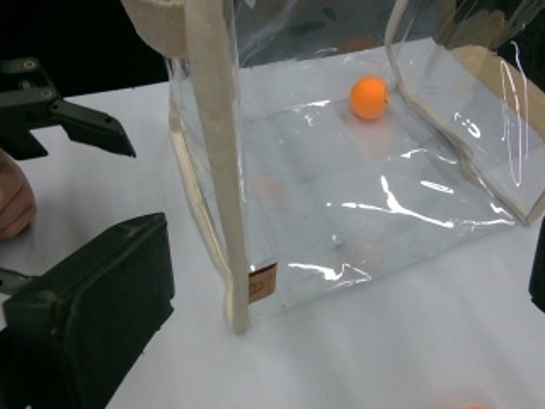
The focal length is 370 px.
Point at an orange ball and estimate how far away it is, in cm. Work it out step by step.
Pixel: (368, 92)
Edges: (368, 77), (368, 120)
Span in the image = 120 - 77 = 43 px
Real span ≈ 3.9 cm
Depth = focal length · real span / span in the image = 370 · 3.9 / 43 = 33.6 cm
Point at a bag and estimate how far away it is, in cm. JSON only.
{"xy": [334, 196], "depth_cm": 30.6}
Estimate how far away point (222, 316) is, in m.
0.24
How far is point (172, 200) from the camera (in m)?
0.29
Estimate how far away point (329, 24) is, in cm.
34.8
